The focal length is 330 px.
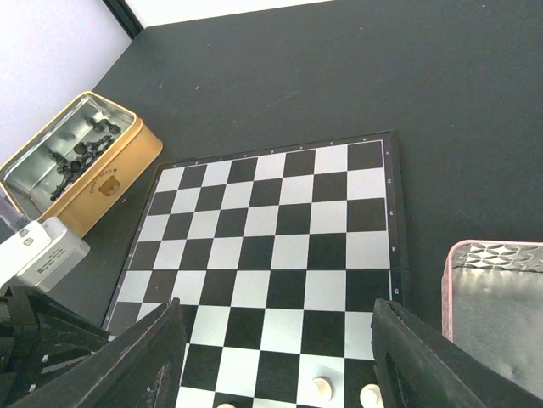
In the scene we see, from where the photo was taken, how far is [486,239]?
9.77 inches

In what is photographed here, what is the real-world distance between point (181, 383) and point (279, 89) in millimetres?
348

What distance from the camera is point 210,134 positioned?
1.419ft

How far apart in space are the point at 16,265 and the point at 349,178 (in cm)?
26.0

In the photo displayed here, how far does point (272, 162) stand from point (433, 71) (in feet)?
0.660

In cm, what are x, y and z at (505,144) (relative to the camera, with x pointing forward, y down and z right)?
(28.3, -5.2, 20.4)

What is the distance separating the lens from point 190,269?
0.311m

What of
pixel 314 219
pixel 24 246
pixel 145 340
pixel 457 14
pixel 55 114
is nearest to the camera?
pixel 145 340

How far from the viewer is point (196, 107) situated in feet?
1.573

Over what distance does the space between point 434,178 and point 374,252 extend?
0.092m

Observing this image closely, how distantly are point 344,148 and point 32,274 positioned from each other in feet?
0.890

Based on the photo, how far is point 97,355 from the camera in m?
0.063

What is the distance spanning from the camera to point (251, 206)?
12.78 inches

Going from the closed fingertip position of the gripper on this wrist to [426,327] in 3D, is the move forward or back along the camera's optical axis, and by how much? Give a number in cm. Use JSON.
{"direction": "back", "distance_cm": 2.3}

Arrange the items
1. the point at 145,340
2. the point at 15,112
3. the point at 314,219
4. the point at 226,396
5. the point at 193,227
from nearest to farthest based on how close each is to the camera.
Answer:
the point at 145,340, the point at 226,396, the point at 314,219, the point at 193,227, the point at 15,112

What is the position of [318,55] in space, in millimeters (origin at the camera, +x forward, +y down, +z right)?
(441, -199, 67)

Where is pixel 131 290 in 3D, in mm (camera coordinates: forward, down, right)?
(324, 83, -134)

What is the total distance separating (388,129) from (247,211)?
0.164 metres

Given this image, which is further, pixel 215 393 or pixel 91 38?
pixel 91 38

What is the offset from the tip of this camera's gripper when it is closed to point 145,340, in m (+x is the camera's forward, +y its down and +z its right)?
(-0.026, -0.005, -0.029)

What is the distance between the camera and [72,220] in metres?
0.399

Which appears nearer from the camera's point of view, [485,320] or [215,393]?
[485,320]

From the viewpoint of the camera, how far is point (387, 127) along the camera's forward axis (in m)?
0.337

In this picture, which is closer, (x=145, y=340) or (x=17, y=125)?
(x=145, y=340)

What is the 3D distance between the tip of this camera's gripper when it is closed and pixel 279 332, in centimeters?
16.8

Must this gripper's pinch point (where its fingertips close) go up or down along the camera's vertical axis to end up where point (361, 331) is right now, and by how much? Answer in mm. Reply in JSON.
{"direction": "down", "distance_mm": 55}

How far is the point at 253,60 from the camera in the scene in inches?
19.36
